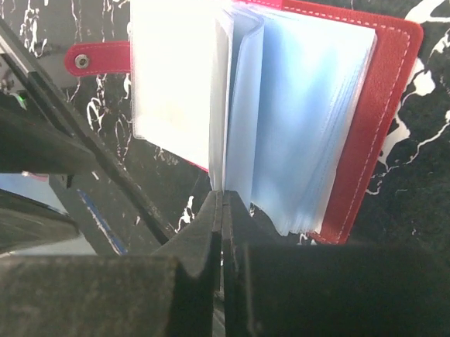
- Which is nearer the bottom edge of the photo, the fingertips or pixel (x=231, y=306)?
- Pixel (x=231, y=306).
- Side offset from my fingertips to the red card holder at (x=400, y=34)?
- 6.5 centimetres right.
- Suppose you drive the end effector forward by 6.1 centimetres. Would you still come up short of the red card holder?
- No.
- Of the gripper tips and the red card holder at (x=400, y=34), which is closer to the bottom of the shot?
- The gripper tips.
